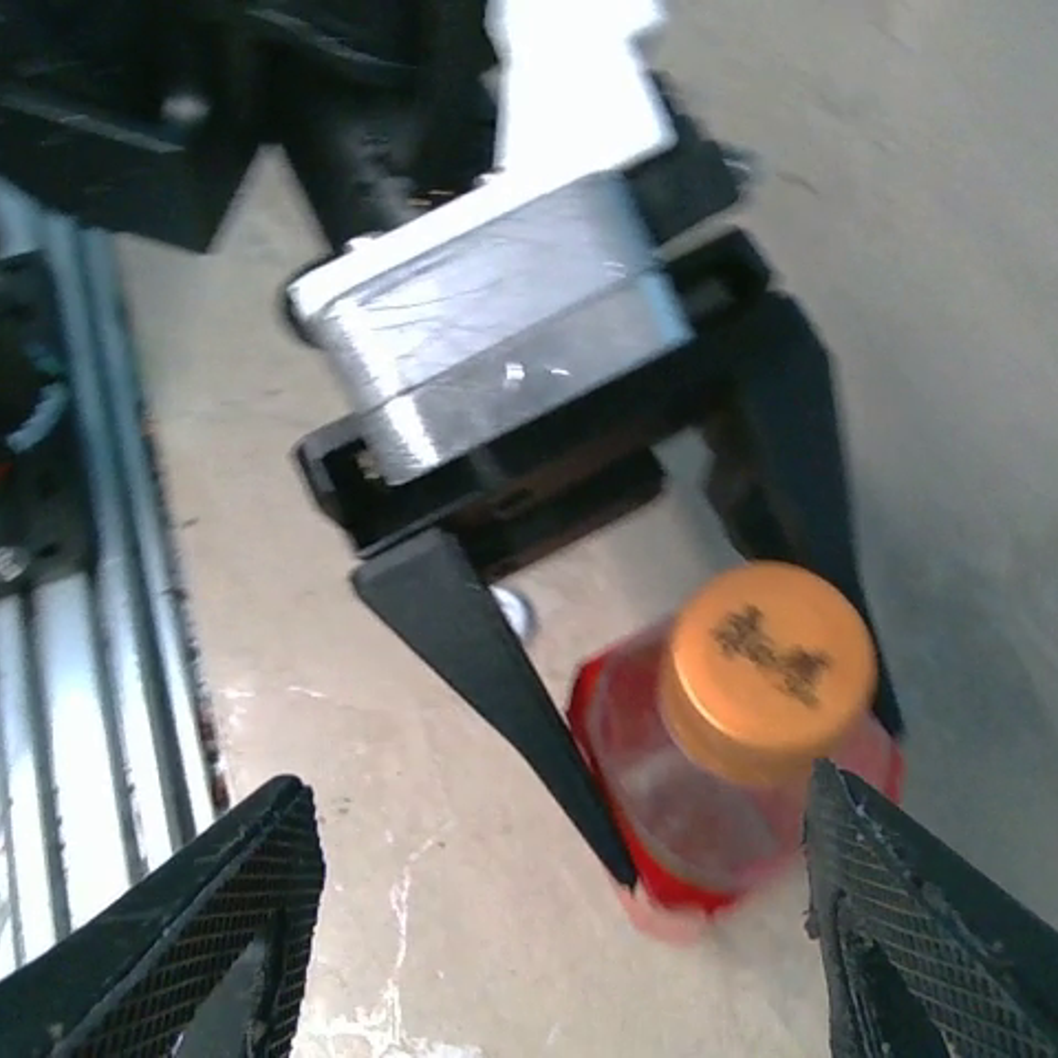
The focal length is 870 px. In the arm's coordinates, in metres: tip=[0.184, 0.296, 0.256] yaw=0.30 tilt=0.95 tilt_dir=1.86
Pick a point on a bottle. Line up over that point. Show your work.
Bottle: pixel (706, 717)
Where the gripper would land: (562, 918)
Error right in the image: about 0.021 m
Error up in the image: about 0.018 m
Image right, in the arm's axes = (cos(yaw), sin(yaw)) = (cos(0.30), sin(0.30)) = (0.955, 0.296)
Image up, in the arm's axes = (-sin(yaw), cos(yaw)) = (-0.296, 0.955)
Move = error right * image right + error up * image up = 0.021 * (0.955, 0.296) + 0.018 * (-0.296, 0.955) = (0.015, 0.023) m
Goal = tip + move = (0.184, 0.296) + (0.015, 0.023) = (0.199, 0.319) m
Distance to move = sqrt(0.015^2 + 0.023^2) = 0.027 m
Lined up before the move (within 0.02 m)? 0.027 >= 0.02, so no
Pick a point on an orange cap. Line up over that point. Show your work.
Orange cap: pixel (770, 673)
Where the gripper would land: (562, 918)
Error right in the image: about 0.030 m
Error up in the image: about 0.023 m
Image right, in the arm's axes = (cos(yaw), sin(yaw)) = (cos(0.30), sin(0.30)) = (0.955, 0.296)
Image up, in the arm's axes = (-sin(yaw), cos(yaw)) = (-0.296, 0.955)
Move = error right * image right + error up * image up = 0.030 * (0.955, 0.296) + 0.023 * (-0.296, 0.955) = (0.022, 0.031) m
Goal = tip + move = (0.184, 0.296) + (0.022, 0.031) = (0.206, 0.327) m
Distance to move = sqrt(0.022^2 + 0.031^2) = 0.038 m
Lined up before the move (within 0.02 m)? 0.038 >= 0.02, so no
